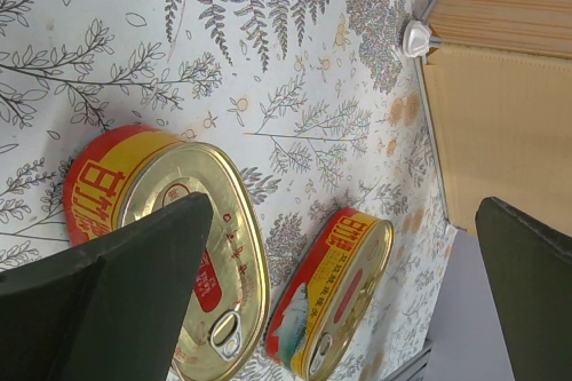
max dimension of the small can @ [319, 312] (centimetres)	13
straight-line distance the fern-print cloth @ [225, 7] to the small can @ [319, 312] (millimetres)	226
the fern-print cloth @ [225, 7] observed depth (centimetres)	24
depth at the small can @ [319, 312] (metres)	0.33
